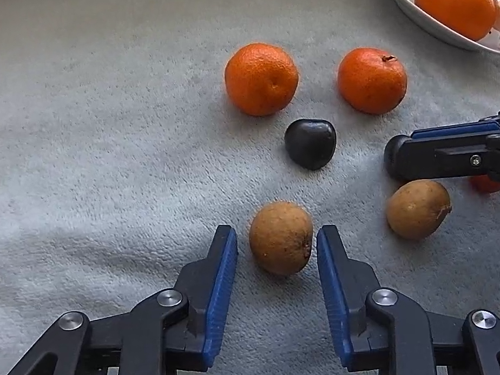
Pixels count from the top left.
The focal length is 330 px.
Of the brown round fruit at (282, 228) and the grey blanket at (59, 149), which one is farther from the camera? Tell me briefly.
Probably the grey blanket.

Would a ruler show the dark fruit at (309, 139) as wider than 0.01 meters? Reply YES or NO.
YES

